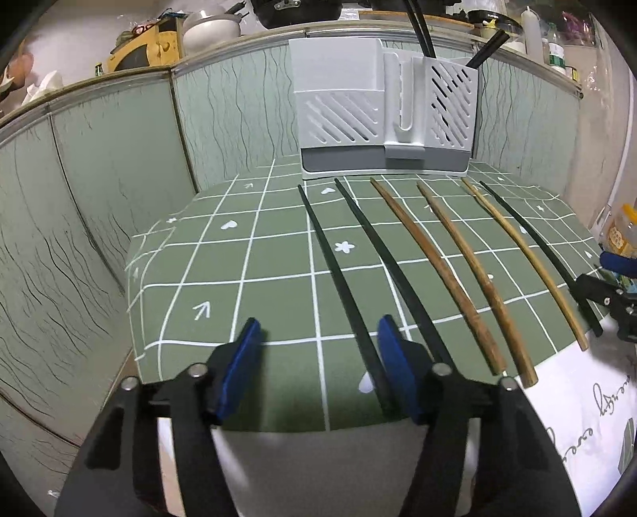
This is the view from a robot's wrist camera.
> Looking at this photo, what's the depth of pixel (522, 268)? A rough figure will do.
Depth: 6in.
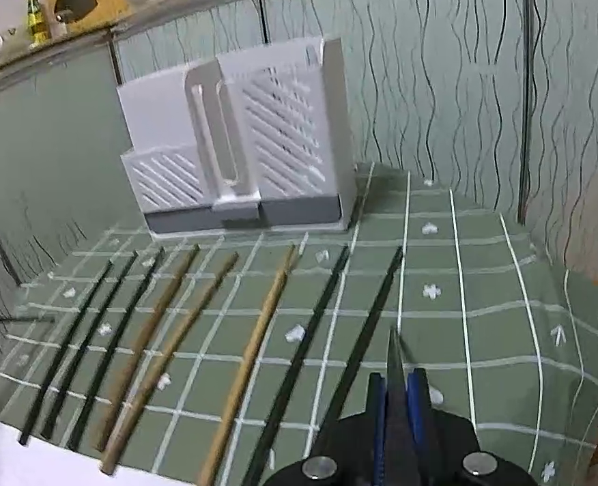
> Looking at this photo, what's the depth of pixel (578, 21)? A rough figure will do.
Depth: 17in.
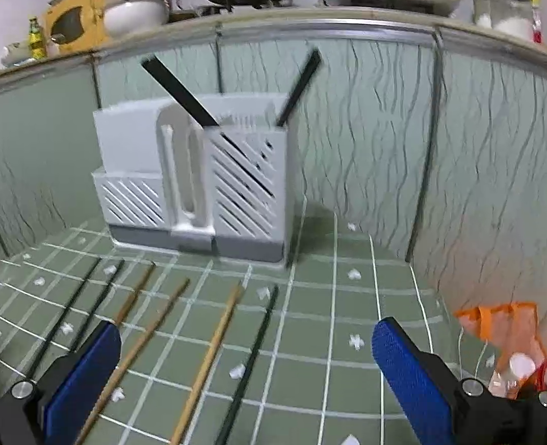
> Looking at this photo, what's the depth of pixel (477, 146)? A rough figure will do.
Depth: 19in.
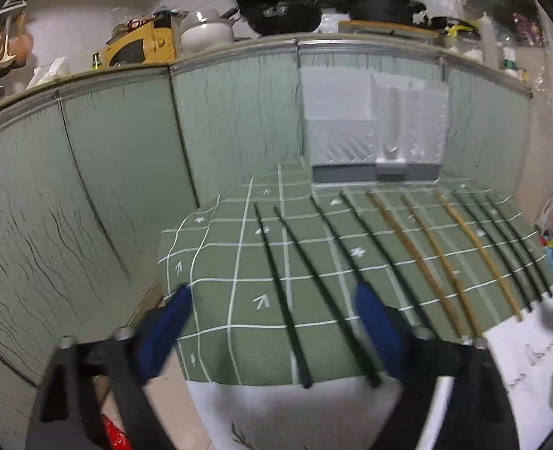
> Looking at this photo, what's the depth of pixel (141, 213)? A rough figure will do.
Depth: 24in.
